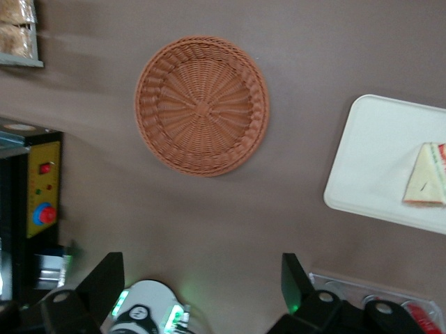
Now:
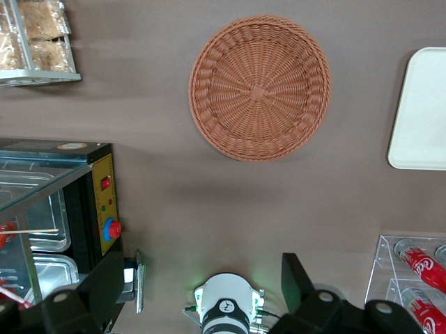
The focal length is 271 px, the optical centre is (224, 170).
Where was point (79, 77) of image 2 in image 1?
[41, 65]
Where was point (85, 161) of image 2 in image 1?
[22, 142]
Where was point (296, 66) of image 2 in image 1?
[242, 90]
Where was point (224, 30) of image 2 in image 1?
[173, 43]
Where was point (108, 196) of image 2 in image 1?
[47, 181]
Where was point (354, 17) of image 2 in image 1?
[304, 53]
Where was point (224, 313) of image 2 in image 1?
[132, 319]
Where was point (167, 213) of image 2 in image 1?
[106, 209]
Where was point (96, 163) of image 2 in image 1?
[36, 147]
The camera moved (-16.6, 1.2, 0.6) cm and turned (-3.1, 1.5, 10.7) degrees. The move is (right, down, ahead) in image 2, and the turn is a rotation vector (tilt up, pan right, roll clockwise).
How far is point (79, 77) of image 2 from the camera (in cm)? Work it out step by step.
Match in image 1: (41, 65)
Lens distortion: small
Without the rotation = (41, 65) rotated by (3.1, -1.5, -10.7) degrees = (8, 84)
Disparity in x = 8 - 79 = -71 px
Pixels from centre = 8 - 224 = -216 px
Depth = (focal length · move right - pixels from centre · move ahead) / disparity = (271 · (-16.6) - (-216) · 0.6) / (-71) = (-4498.6 - (-129.6)) / (-71) = -4369 / (-71) = 61.5 cm
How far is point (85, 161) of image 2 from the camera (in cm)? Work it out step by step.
Match in image 1: (22, 142)
Lens distortion: small
Without the rotation = (22, 142) rotated by (3.1, -1.5, -10.7) degrees = (7, 166)
Disparity in x = 7 - 85 = -78 px
Pixels from centre = 7 - 224 = -217 px
Depth = (focal length · move right - pixels from centre · move ahead) / disparity = (271 · (-16.6) - (-217) · 0.6) / (-78) = (-4498.6 - (-130.2)) / (-78) = -4368.4 / (-78) = 56.0 cm
